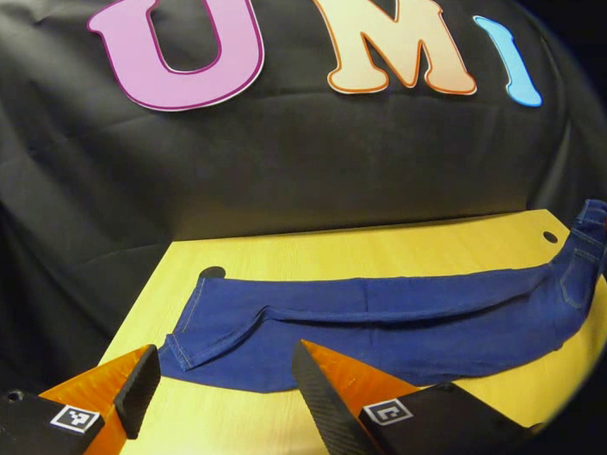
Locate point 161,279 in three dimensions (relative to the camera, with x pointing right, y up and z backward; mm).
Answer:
(-291, -125, -508)

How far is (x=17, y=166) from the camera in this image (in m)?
0.355

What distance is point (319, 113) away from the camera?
442 mm

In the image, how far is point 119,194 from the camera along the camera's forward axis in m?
0.488

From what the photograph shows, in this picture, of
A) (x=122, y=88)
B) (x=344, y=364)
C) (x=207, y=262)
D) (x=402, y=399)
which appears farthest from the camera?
(x=207, y=262)

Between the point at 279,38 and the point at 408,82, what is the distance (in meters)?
0.242

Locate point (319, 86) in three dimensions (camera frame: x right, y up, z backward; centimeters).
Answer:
(4.4, 26.6, -41.1)

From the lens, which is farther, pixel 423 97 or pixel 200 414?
pixel 423 97

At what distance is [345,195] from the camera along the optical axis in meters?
0.554

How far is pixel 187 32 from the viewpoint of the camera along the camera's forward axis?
1.027 feet

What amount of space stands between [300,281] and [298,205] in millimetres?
179

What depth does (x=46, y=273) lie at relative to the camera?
474mm

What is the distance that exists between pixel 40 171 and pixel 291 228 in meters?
0.599

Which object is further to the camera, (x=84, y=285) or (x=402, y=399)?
(x=84, y=285)

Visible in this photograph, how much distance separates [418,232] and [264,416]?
51.2cm

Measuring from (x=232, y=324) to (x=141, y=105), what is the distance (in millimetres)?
458

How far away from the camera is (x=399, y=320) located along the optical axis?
14.44 inches

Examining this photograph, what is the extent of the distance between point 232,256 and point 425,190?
17.85 inches

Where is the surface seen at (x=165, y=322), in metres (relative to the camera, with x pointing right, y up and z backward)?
(-0.226, -0.187, -0.401)

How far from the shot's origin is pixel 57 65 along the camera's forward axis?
0.276m

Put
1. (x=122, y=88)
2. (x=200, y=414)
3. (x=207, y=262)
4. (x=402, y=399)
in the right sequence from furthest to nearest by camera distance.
(x=207, y=262) > (x=122, y=88) > (x=200, y=414) > (x=402, y=399)

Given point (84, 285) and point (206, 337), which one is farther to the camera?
point (84, 285)

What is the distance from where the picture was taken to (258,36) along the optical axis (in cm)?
34.0
